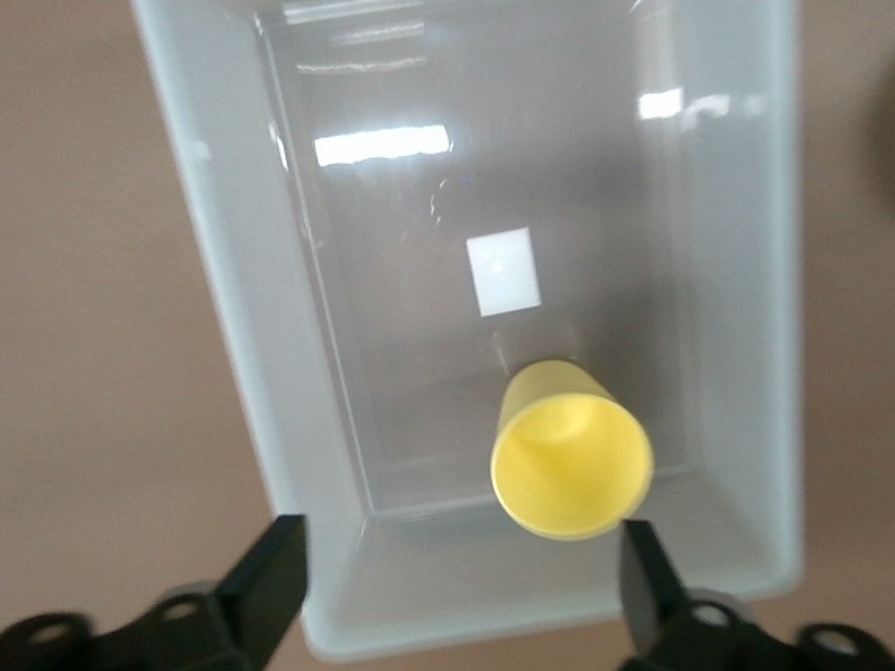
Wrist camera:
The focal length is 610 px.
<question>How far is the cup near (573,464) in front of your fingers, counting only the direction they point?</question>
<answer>Roughly 17.8 cm.</answer>
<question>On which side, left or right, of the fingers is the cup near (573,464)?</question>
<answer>Right.</answer>
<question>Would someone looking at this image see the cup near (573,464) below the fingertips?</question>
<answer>No.</answer>
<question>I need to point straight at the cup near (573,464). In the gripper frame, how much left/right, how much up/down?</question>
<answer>4.9 cm right, 2.9 cm down.</answer>
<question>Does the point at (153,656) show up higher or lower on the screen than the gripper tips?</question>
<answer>Lower.</answer>
